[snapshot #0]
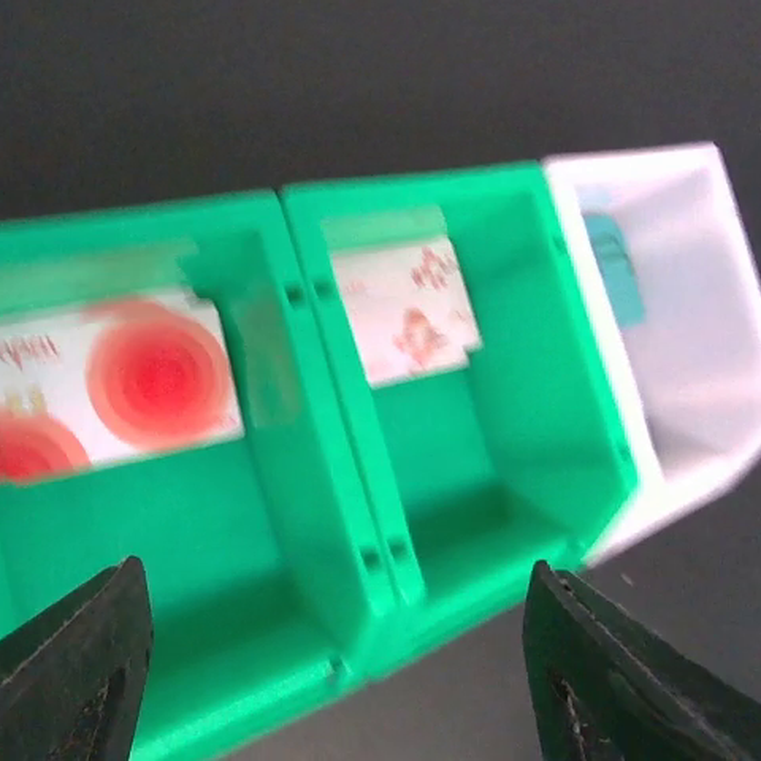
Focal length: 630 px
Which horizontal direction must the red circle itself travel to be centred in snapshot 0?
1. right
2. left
1. right
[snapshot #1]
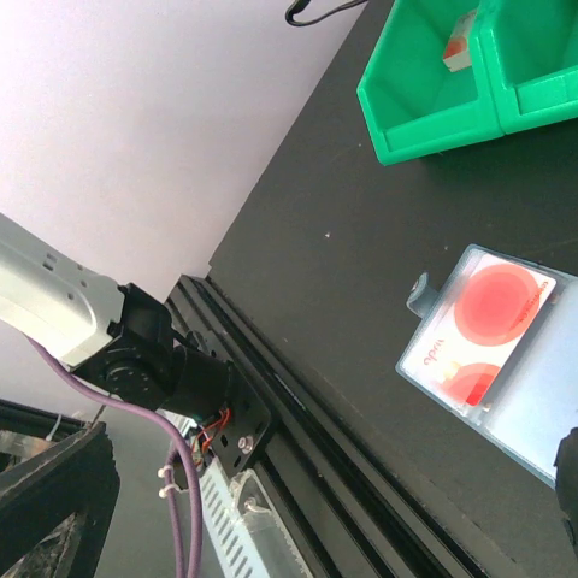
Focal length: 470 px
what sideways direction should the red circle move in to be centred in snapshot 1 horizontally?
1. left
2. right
1. left
